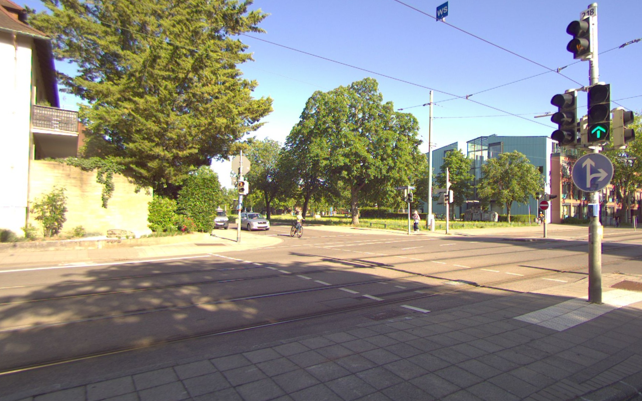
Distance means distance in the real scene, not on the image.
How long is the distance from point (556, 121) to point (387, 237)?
49.4ft

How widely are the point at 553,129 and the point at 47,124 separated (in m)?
17.6

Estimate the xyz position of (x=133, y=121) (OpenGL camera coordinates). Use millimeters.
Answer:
(-7844, 3187, -15225)

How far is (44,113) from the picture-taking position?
15.0 m

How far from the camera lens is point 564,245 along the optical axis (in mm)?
15799

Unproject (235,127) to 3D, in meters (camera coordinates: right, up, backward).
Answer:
(-3.85, 3.15, -16.37)

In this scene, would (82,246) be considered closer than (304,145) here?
Yes

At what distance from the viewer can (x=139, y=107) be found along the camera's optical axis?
14927 millimetres

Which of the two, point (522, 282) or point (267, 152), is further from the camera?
point (267, 152)

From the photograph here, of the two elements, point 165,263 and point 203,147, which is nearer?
point 165,263

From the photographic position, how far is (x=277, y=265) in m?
9.05

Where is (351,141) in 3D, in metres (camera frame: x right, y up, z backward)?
(2.56, 4.75, -30.58)

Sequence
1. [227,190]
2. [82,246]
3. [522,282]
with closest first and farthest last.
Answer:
[522,282], [82,246], [227,190]

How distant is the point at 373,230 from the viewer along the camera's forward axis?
27243 mm

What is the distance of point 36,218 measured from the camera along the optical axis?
14.4 m

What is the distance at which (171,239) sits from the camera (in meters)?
15.4

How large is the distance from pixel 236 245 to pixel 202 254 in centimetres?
361

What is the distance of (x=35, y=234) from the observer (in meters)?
13.6

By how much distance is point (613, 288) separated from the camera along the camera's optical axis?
22.2ft

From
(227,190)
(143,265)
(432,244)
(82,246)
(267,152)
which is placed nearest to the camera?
(143,265)

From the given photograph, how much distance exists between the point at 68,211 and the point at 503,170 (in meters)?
47.0

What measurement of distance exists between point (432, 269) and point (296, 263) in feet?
11.2

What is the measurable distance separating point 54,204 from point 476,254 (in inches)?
619
